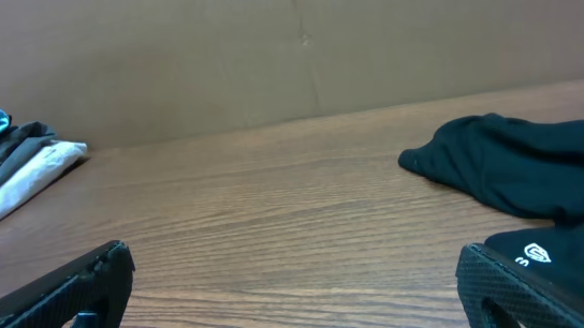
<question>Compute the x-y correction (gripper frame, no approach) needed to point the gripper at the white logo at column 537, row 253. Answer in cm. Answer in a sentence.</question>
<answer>In the gripper frame, pointing the fingers straight at the white logo at column 537, row 253 calls for a shift of 18.7 cm to the right and 12.4 cm down.</answer>
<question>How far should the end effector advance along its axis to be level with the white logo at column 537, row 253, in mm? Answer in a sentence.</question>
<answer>Only counting the approach direction, the white logo at column 537, row 253 is forward of the fingertip plane by 134 mm.</answer>
